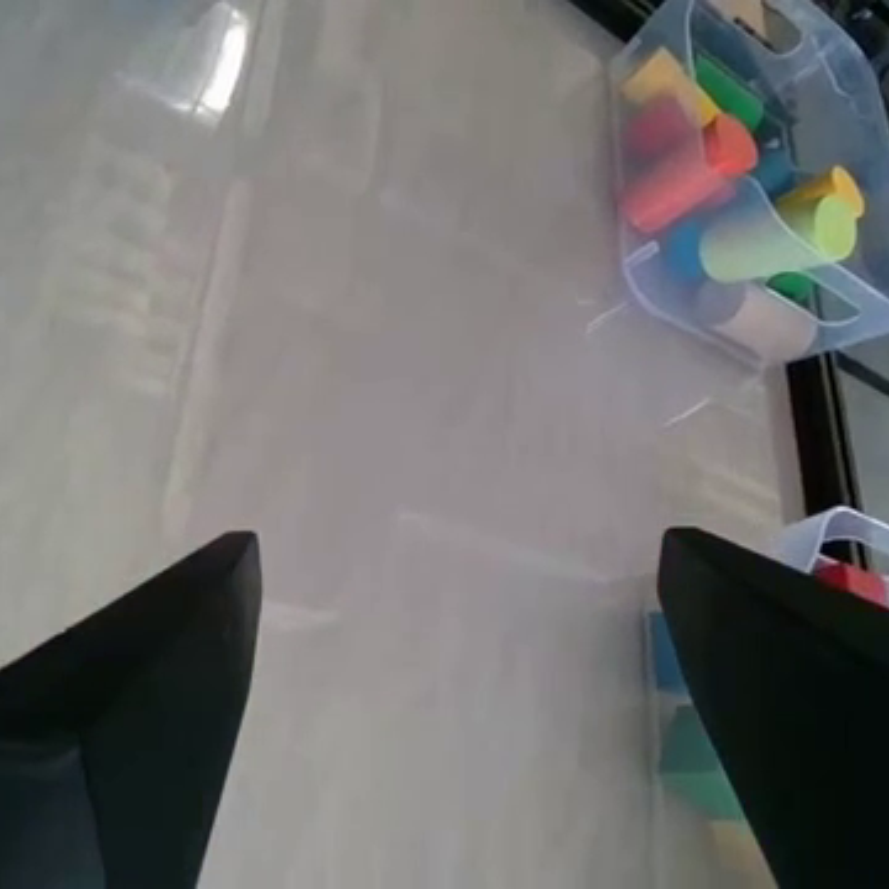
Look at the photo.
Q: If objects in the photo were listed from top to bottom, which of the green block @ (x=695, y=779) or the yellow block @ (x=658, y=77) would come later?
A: The green block
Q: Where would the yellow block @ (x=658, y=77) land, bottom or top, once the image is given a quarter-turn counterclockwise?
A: Top
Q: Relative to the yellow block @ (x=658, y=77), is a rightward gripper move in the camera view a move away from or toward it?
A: Toward
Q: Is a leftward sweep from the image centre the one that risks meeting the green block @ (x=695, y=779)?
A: No
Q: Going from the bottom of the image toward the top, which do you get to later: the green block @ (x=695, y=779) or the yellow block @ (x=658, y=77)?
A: The yellow block
